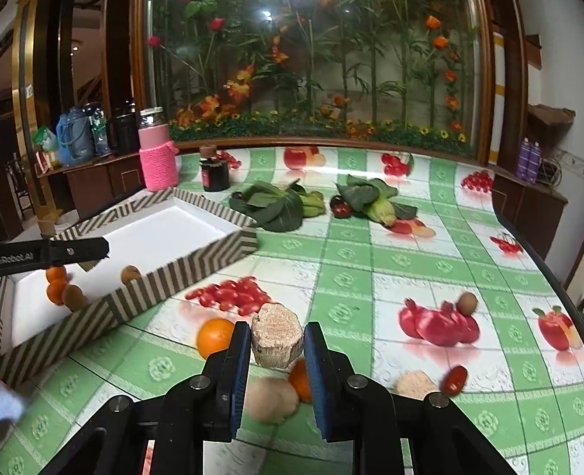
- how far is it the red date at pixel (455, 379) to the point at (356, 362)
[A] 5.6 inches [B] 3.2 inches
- [B]
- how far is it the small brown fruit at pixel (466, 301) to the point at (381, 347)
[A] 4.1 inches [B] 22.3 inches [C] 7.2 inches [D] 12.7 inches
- [A]
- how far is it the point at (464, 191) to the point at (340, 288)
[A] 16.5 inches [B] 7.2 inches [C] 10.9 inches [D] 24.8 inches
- [A]
